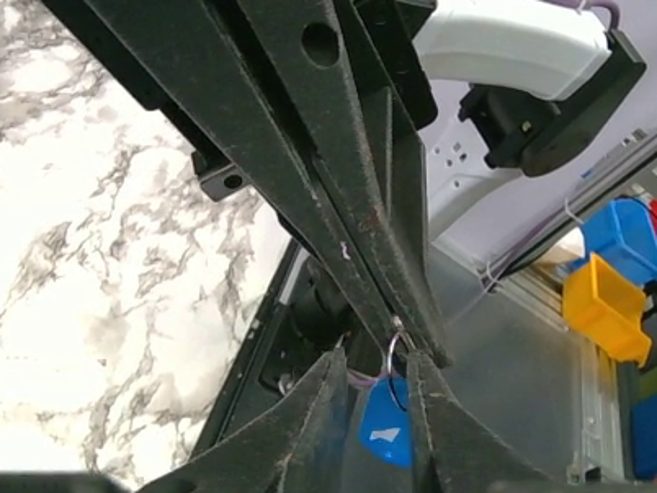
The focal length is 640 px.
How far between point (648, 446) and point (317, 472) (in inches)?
101.14

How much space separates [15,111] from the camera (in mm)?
713

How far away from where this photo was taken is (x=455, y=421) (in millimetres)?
97

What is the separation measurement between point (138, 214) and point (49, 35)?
0.840ft

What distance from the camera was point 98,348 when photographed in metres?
0.610

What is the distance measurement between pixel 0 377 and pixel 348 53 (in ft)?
1.621

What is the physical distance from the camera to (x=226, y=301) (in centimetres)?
71.6

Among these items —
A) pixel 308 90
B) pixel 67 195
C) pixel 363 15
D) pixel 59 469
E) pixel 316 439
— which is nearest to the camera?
pixel 316 439

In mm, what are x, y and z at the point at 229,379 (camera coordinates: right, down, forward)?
(-99, 136, 659)

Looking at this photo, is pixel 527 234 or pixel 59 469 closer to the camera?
pixel 59 469

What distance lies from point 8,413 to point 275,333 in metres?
0.269

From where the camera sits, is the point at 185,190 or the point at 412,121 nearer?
the point at 412,121

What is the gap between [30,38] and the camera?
0.782 m

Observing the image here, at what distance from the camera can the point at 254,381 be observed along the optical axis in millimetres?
672

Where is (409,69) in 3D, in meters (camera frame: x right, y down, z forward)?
(0.024, -0.051, 0.188)

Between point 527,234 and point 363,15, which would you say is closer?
point 363,15

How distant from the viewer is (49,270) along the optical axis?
0.629m

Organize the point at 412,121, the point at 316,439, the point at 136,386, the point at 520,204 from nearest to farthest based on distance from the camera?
1. the point at 316,439
2. the point at 412,121
3. the point at 136,386
4. the point at 520,204

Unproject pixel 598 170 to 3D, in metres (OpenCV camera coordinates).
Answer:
(0.361, -0.102, 0.827)

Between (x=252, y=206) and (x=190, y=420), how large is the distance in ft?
0.981

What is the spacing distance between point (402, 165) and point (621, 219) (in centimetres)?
111.0

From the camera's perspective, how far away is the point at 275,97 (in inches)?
6.04

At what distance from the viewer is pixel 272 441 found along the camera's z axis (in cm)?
9.2
